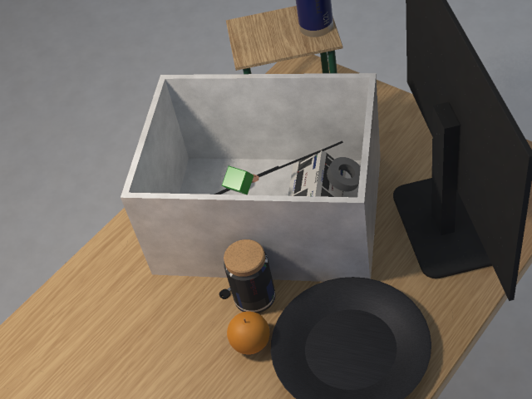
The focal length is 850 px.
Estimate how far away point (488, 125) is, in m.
1.179
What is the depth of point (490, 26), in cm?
303.1
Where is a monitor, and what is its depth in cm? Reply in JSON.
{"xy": [463, 156], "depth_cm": 134.7}
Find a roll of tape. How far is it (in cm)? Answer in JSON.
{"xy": [339, 179], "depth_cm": 152.8}
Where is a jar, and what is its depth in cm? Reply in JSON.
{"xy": [249, 276], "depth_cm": 139.6}
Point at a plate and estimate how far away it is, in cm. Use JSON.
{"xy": [351, 342], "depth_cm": 141.3}
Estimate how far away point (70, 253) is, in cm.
261.5
